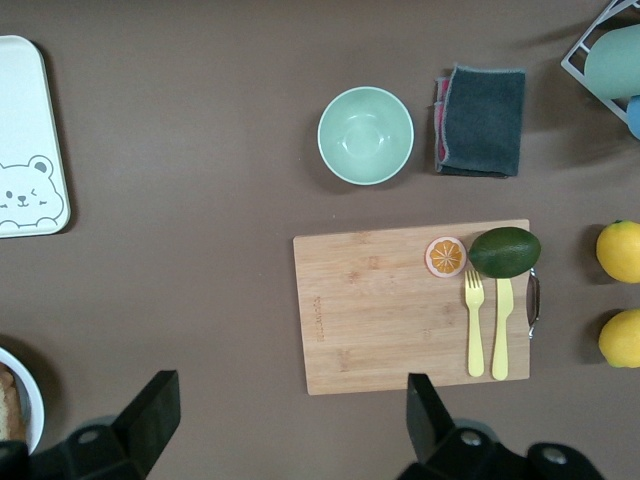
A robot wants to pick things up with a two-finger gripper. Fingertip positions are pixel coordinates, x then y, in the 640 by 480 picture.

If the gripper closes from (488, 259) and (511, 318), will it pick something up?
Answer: No

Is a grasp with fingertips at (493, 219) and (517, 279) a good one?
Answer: Yes

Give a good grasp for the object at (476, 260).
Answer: [[487, 282], [520, 223]]

